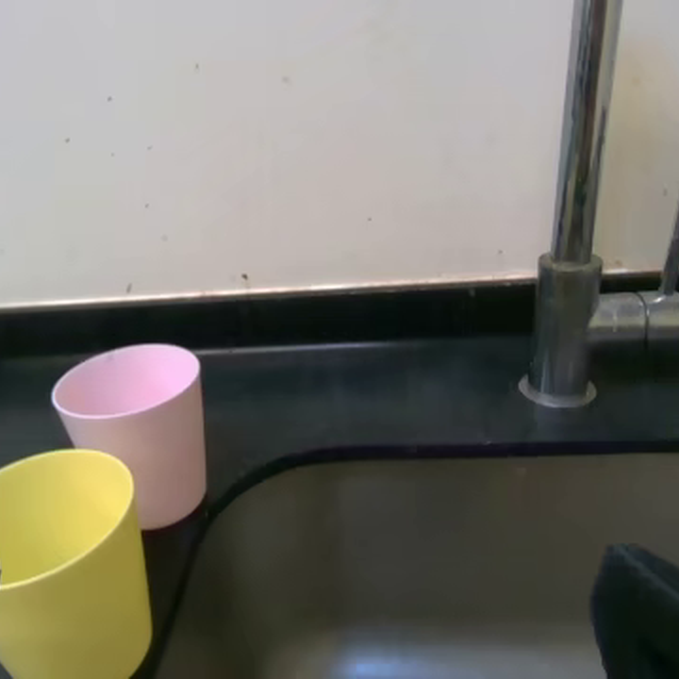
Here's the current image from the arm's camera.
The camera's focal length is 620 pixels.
> After releasing the yellow cup seen at (x=66, y=621), which way in the camera image should the wrist move to get to the tap seen at (x=583, y=317), left or right?
(1) left (2) right
(2)
> Scrolling through this picture from its lower end, which of the yellow cup seen at (x=66, y=621) or the tap seen at (x=583, y=317) do you come across first?
(1) the yellow cup (2) the tap
(1)
> If the wrist camera were rolled a half turn about its viewing axis before the shot, which side of the tap seen at (x=583, y=317) would the pink cup seen at (x=127, y=395) appear on, right or left?
(1) right (2) left
(1)
> In a Cartesian frame with y pointing up over the image, would subtracting the y of the yellow cup seen at (x=66, y=621) from the y of the tap seen at (x=583, y=317) give a positive or negative number?
(1) negative (2) positive
(2)
